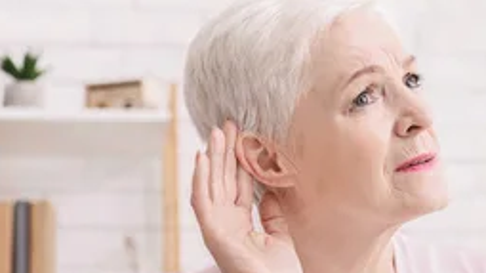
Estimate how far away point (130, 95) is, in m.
3.873
